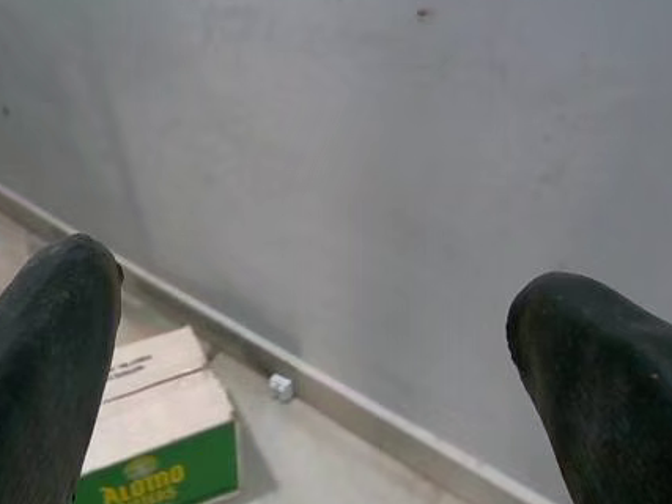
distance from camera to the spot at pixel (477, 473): 865 mm.
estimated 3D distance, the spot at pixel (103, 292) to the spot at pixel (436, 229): 634 mm.
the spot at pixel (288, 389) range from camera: 1034 mm.
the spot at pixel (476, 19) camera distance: 563 mm.
